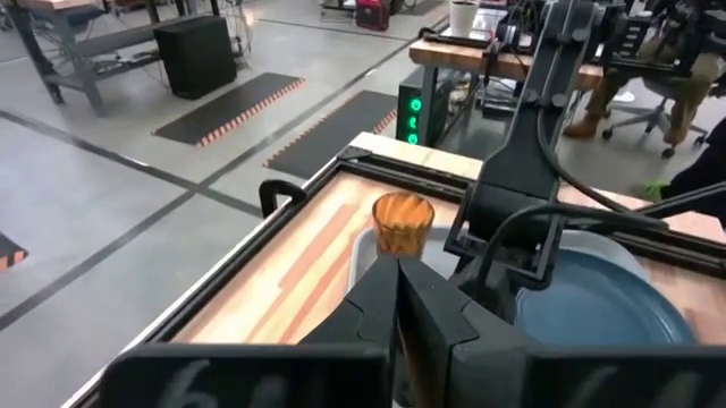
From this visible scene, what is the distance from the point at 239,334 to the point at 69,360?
1350 mm

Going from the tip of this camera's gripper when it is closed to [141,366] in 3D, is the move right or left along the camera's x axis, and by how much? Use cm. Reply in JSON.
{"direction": "left", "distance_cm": 3.2}

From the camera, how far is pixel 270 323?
0.523 metres

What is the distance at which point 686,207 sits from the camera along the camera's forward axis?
0.554m

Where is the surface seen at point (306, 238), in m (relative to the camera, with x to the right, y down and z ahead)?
(-0.105, 0.057, 0.658)

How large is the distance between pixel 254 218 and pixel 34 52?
285.9cm

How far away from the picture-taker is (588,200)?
28.82 inches

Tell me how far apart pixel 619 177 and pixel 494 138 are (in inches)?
32.84

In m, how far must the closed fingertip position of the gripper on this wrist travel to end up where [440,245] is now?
0.551

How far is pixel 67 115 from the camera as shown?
3072 millimetres

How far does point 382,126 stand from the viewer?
9.637 ft

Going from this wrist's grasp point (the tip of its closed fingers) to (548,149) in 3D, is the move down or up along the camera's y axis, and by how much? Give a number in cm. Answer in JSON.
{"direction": "up", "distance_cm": 6.8}

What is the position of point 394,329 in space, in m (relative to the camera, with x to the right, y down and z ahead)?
(0.005, 0.021, 0.064)

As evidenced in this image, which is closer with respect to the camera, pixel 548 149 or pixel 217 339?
pixel 548 149

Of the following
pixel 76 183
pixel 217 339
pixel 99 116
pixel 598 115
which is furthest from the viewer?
pixel 99 116

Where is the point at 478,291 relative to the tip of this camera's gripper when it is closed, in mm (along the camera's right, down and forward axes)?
(69, 40, 146)

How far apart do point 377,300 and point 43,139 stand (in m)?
3.637

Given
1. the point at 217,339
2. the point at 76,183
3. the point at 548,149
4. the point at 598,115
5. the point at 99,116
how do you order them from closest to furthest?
1. the point at 548,149
2. the point at 217,339
3. the point at 76,183
4. the point at 598,115
5. the point at 99,116

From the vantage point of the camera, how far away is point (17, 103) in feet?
10.576

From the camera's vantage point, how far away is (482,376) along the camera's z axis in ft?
0.161

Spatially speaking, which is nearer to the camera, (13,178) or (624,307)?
(624,307)

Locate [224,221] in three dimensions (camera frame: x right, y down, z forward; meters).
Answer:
(-0.780, 0.082, 2.021)

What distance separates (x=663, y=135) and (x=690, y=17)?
1856 mm

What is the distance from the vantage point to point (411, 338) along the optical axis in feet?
0.281

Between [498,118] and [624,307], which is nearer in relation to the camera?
[624,307]

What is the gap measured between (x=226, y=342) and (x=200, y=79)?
3432mm

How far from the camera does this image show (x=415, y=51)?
169.5cm
